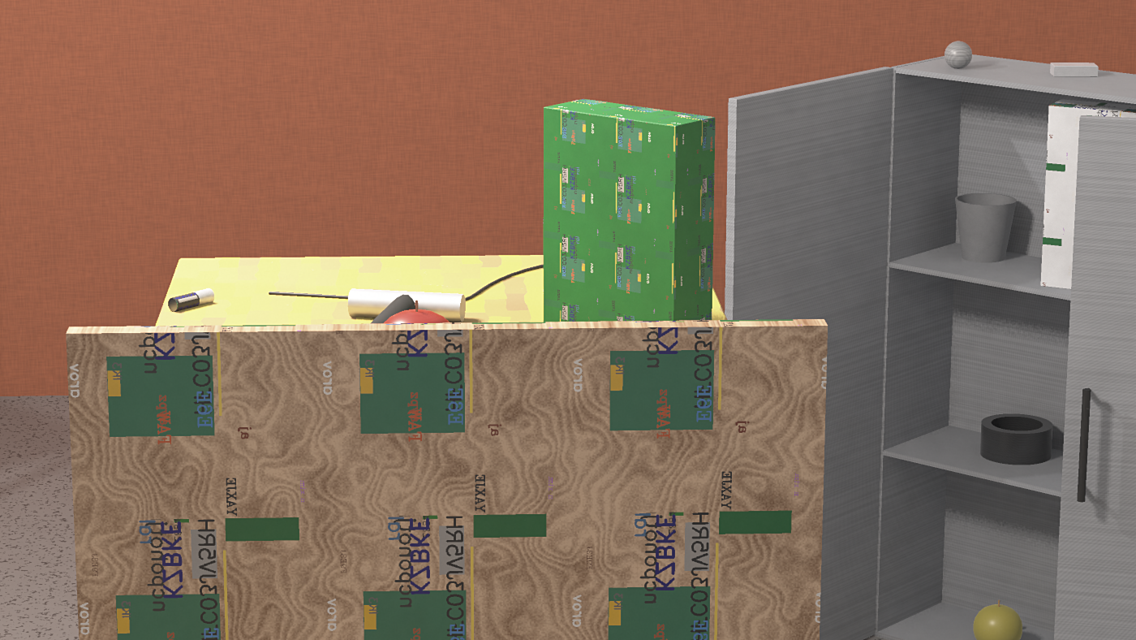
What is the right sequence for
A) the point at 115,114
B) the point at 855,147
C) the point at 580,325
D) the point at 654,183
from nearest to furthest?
the point at 580,325 < the point at 654,183 < the point at 855,147 < the point at 115,114

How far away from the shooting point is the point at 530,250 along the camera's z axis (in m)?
5.509

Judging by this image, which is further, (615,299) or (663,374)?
(615,299)

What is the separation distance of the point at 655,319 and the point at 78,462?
0.669 meters

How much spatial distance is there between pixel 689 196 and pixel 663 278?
0.080 m

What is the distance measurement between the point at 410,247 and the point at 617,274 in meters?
2.922

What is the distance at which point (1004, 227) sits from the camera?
407.2 centimetres

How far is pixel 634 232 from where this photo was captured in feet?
8.430

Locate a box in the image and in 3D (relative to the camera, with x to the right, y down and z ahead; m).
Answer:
(627, 213), at (0.055, -0.099, 2.570)

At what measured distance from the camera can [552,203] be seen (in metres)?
2.626

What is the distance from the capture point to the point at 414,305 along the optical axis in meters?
2.656

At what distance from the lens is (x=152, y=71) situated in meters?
5.368

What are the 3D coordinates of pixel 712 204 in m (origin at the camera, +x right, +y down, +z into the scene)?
(0.134, -0.107, 2.579)

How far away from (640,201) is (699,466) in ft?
1.622

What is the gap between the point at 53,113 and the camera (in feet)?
17.635

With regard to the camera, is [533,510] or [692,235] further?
[692,235]

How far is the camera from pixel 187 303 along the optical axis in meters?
2.706

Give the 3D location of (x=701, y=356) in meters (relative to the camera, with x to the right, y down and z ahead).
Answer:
(0.101, 0.027, 2.095)
